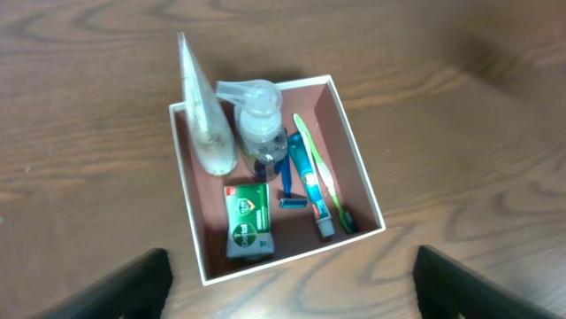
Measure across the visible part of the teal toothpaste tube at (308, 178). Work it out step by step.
Actual size ≈ 14.2 cm
Endpoints: (294, 135), (328, 236)
Size in the image = √((328 - 294)² + (236 - 135)²) = 107 px
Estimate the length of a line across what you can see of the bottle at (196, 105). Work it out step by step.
Actual size ≈ 2.7 cm
Endpoints: (185, 110), (215, 98)
Size in the image = √((215 - 185)² + (110 - 98)²) = 32 px
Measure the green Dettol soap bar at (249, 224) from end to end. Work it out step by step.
Actual size ≈ 8.6 cm
Endpoints: (247, 185), (251, 257)
Size in the image = √((251 - 247)² + (257 - 185)²) = 72 px
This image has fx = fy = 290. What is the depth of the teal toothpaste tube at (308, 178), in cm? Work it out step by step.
Depth = focal length × actual size / size in the image = 290 × 14.2 / 107 = 38.5 cm
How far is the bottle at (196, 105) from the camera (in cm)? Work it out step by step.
Depth = focal length × actual size / size in the image = 290 × 2.7 / 32 = 24.5 cm
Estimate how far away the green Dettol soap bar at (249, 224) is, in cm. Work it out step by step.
Depth = focal length × actual size / size in the image = 290 × 8.6 / 72 = 34.6 cm
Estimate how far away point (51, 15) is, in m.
0.428
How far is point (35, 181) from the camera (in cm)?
35.9
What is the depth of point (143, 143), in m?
0.388
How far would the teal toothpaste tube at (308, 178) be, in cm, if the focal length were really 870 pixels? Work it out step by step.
Depth = focal length × actual size / size in the image = 870 × 14.2 / 107 = 115.5 cm
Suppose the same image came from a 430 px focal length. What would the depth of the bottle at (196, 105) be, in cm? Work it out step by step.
Depth = focal length × actual size / size in the image = 430 × 2.7 / 32 = 36.3 cm
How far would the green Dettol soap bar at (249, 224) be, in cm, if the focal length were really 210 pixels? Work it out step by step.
Depth = focal length × actual size / size in the image = 210 × 8.6 / 72 = 25.1 cm
